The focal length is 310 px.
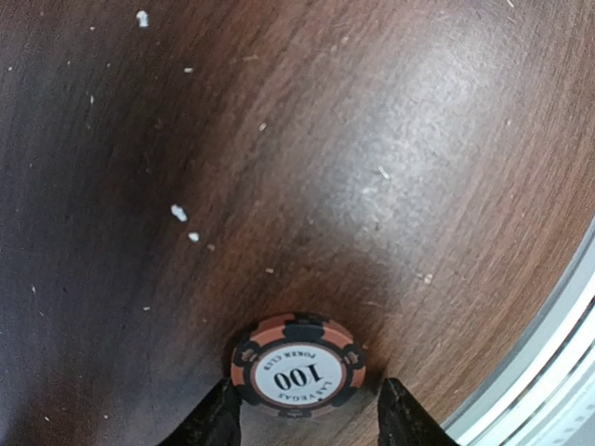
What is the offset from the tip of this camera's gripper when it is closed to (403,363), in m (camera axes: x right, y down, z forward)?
(0.032, -0.009, 0.002)

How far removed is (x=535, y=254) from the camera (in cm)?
8.6

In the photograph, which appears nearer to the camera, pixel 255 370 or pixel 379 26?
pixel 379 26

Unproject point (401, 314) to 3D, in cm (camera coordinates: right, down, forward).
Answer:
(2.8, 2.5, 8.8)

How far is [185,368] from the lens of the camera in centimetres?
9.0

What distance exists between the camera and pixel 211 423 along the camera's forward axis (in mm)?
65

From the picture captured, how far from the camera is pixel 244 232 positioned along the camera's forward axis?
77mm

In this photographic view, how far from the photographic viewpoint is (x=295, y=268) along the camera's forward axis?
0.08 m

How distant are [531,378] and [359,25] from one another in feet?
0.51

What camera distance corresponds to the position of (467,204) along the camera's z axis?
0.08 meters

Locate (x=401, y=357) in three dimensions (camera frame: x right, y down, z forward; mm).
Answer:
(31, 41, 94)

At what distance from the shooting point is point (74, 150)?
66 mm

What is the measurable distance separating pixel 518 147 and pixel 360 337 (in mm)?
74

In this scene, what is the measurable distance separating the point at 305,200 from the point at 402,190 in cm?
2.4

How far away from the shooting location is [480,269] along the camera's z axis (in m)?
0.09

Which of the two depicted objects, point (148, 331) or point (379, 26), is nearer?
point (379, 26)

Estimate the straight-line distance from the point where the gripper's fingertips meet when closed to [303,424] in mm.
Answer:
21

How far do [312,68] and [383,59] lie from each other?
0.056ft

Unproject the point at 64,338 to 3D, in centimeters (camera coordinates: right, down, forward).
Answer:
(-8.6, 3.8, 8.5)

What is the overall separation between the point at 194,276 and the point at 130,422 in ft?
0.27

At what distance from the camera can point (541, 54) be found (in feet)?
0.21

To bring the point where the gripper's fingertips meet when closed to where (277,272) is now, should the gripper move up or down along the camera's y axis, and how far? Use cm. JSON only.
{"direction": "up", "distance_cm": 4.2}

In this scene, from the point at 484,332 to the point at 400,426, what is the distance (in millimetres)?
52

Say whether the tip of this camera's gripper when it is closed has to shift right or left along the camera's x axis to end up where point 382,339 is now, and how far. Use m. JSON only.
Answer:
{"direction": "right", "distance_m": 0.023}
